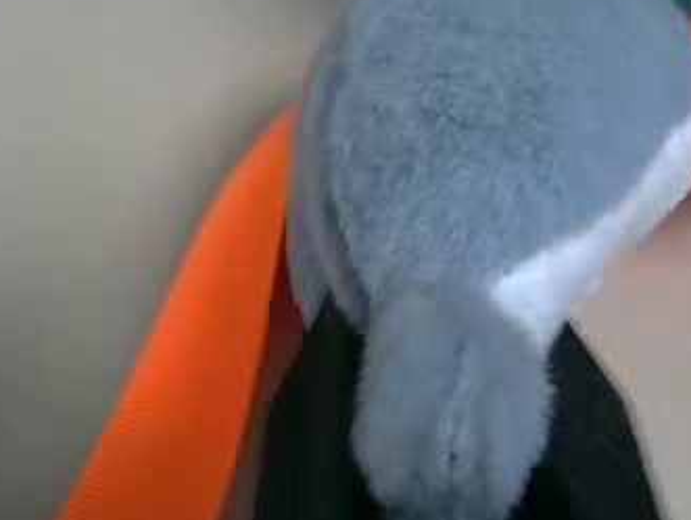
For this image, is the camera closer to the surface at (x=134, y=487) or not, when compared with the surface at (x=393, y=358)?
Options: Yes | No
No

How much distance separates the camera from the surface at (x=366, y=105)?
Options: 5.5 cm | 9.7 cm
9.7 cm

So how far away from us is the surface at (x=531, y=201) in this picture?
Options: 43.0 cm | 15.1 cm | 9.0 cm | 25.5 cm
9.0 cm

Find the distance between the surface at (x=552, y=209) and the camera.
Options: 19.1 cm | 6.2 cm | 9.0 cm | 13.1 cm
9.0 cm

